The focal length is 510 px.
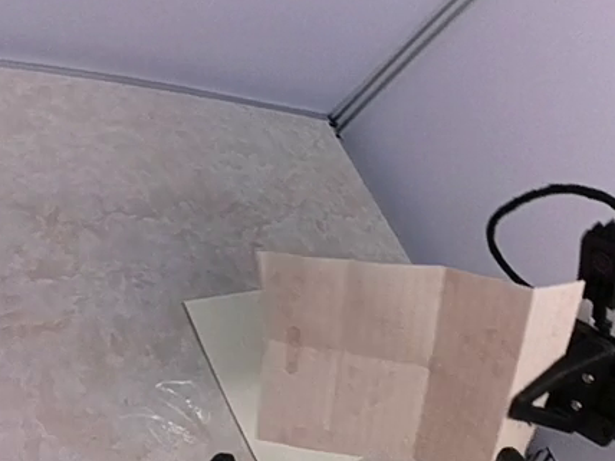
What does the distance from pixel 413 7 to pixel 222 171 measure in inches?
17.58

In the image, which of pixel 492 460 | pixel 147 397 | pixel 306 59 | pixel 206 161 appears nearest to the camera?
pixel 492 460

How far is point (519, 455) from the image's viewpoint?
8.4 cm

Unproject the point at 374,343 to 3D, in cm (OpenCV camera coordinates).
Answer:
(3.5, 6.1, 26.7)

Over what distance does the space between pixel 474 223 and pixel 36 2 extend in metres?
0.735

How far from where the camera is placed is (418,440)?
0.267m

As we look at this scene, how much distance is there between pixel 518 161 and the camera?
0.777 meters

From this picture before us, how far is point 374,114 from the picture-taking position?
3.183ft

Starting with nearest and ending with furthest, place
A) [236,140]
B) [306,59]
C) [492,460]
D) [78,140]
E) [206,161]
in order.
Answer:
[492,460] → [78,140] → [206,161] → [236,140] → [306,59]

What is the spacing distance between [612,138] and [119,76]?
727mm

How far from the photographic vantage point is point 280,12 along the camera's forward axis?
69.1cm

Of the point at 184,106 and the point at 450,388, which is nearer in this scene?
the point at 450,388

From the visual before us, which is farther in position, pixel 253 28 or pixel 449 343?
pixel 253 28

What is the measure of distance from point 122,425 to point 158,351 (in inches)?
3.35

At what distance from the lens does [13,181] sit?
441 mm

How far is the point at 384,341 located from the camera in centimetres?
26.5

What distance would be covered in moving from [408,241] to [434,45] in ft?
1.216

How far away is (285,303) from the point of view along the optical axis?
0.918 ft

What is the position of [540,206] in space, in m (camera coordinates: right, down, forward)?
(0.371, -0.039, 0.752)

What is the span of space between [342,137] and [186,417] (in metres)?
0.722

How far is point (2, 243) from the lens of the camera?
1.311 ft

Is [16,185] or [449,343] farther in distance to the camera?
[16,185]

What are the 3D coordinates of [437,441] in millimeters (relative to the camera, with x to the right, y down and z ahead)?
(71, 119, 262)
